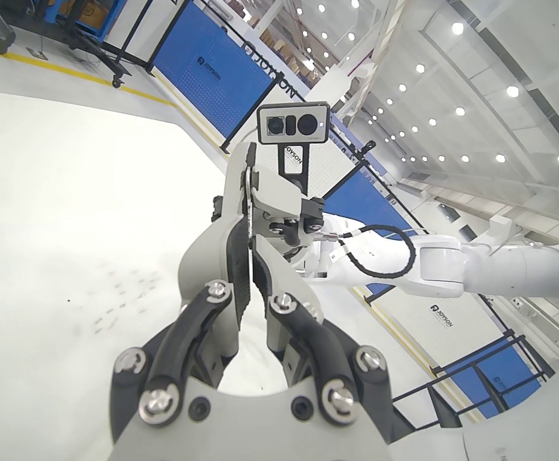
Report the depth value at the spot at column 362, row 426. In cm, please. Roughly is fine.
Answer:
6 cm
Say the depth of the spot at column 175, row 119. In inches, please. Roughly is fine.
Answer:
102 in
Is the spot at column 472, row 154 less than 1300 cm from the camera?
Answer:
Yes
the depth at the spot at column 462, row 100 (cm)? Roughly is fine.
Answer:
485 cm
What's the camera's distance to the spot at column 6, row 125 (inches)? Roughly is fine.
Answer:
10 in
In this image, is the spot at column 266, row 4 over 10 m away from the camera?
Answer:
No
